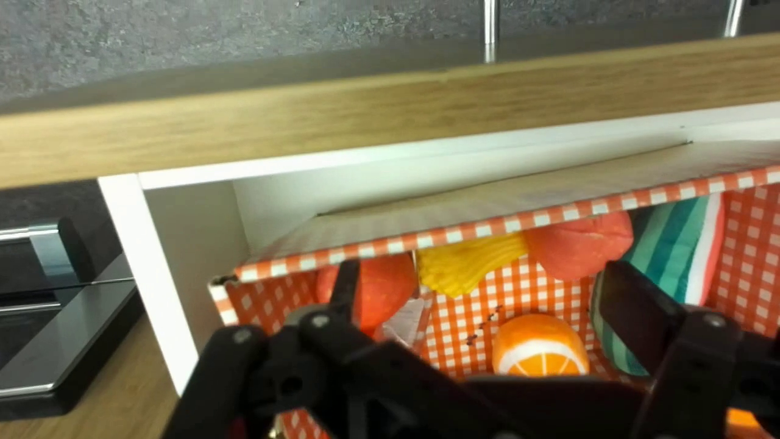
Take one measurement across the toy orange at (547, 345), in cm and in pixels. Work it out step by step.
Actual span ≈ 5.3 cm
Endpoints: (492, 345), (583, 345)
Span in pixels = 583 − 492 = 91 px
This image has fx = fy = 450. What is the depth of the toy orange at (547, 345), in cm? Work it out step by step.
Depth = focal length × actual span / span in pixels = 450 × 5.3 / 91 = 26.2 cm
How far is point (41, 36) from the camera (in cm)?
87.5
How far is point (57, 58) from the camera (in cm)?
89.1
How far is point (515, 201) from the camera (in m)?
0.185
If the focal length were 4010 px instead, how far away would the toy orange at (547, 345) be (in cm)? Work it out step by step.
Depth = focal length × actual span / span in pixels = 4010 × 5.3 / 91 = 233.5 cm
